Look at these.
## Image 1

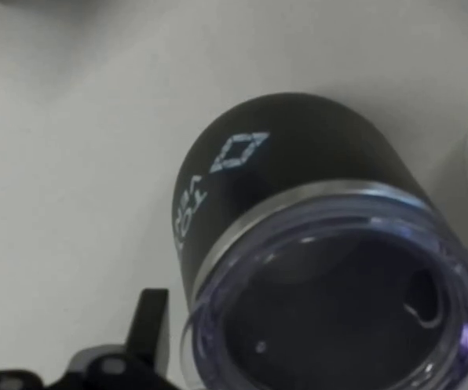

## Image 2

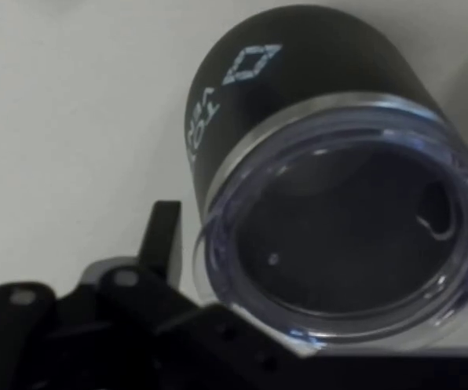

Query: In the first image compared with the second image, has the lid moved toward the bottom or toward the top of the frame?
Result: Toward the bottom.
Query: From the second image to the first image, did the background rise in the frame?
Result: No.
